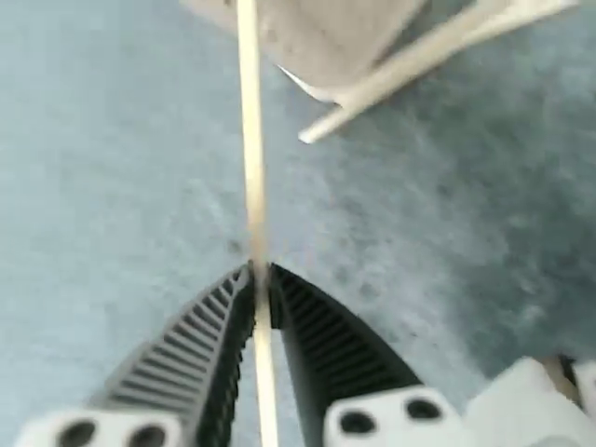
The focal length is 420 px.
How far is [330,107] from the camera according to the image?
236 millimetres

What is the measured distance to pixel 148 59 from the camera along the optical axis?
28.7cm

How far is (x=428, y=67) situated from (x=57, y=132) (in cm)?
28.0

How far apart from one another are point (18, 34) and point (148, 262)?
221mm

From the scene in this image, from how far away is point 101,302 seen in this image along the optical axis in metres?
0.323

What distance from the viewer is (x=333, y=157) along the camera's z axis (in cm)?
23.8

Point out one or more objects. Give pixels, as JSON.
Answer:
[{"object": "single chopstick", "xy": [247, 139]}]

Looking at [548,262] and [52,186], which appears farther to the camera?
[52,186]

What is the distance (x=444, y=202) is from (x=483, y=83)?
0.196ft

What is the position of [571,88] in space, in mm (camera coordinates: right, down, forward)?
(124, -63, 190)

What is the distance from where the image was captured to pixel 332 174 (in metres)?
0.238

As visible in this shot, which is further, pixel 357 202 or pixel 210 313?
pixel 357 202

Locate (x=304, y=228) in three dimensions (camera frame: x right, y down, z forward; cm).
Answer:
(0.5, 0.1, 24.8)

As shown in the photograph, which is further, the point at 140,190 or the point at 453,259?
the point at 140,190

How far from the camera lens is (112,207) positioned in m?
0.313

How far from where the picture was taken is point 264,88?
0.829 ft

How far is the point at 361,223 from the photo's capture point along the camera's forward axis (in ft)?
0.767

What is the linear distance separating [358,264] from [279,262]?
50mm
